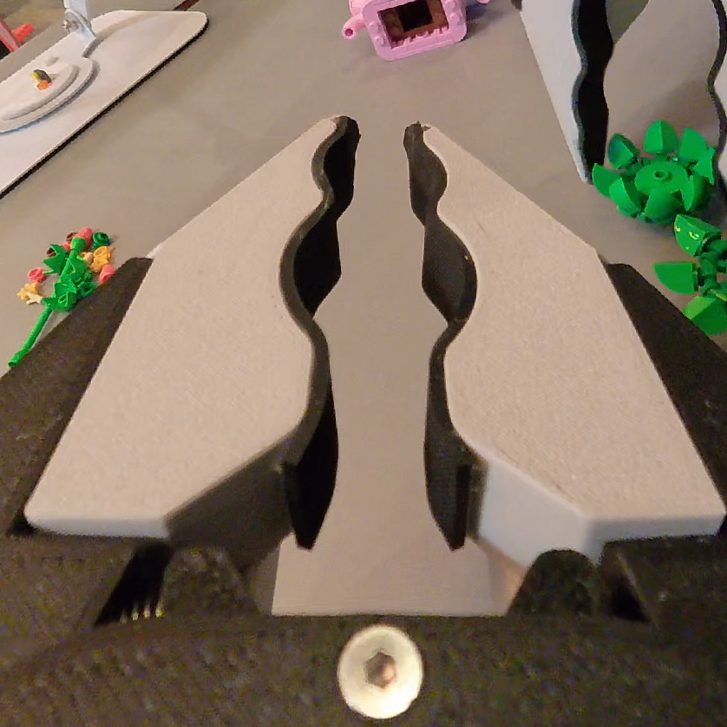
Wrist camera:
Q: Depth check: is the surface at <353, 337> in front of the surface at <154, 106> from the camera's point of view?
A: Yes.
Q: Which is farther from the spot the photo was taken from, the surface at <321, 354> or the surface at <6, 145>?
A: surface at <6, 145>
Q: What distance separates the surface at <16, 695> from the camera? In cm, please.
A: 5.7
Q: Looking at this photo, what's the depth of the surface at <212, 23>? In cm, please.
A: 45.4
